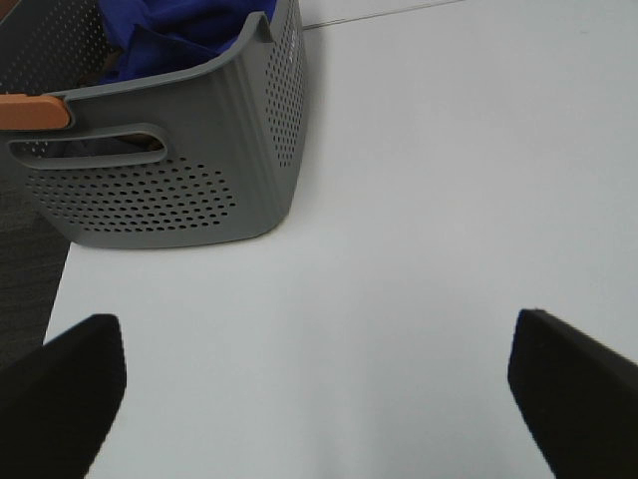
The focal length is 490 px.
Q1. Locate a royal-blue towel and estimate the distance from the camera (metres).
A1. (179, 25), 0.57m

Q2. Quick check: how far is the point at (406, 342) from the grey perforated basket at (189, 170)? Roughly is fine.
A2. 0.21m

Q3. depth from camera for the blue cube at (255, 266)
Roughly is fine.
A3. I can't find the blue cube in this picture.

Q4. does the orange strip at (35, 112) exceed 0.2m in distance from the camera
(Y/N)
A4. Y

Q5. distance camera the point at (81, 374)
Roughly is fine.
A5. 0.10m

